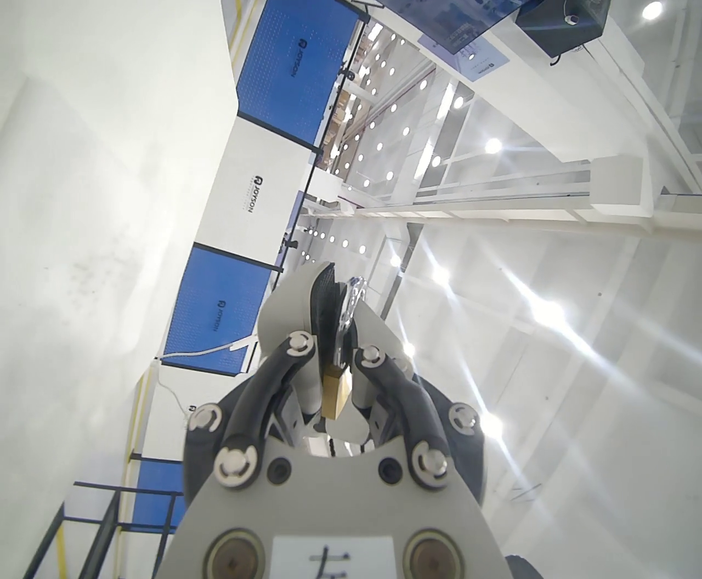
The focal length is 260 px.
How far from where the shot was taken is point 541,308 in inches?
182.93

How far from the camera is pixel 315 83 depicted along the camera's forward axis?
8.476 feet

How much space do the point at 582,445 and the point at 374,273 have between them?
6.148 m

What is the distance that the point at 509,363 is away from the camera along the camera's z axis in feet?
16.174

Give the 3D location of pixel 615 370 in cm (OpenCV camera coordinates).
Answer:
(385.8, 114.8, 340.3)

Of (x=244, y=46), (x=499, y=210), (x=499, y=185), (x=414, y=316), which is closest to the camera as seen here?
(x=244, y=46)

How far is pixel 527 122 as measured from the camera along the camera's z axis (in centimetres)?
301.9

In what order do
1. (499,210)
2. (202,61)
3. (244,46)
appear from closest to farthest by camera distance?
(202,61) < (244,46) < (499,210)

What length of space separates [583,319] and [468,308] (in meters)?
2.159

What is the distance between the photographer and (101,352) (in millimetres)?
267

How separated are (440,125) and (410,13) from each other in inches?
245.46

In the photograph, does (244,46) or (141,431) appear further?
(141,431)

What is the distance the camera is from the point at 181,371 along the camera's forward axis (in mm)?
3195

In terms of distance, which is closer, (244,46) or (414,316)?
(244,46)

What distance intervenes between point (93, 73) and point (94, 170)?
0.061 metres

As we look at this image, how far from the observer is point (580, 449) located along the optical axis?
3499mm

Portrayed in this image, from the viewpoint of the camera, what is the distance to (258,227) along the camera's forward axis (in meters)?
2.906

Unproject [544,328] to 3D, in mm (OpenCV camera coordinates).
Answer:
(3612, 697, 4495)

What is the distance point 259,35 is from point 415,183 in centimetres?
590.9

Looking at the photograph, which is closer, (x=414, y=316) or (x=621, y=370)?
(x=621, y=370)

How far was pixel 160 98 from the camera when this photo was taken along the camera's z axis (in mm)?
214

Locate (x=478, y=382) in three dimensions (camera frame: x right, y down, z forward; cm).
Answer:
(289.2, 196.5, 540.6)

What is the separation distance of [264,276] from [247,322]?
64.2cm
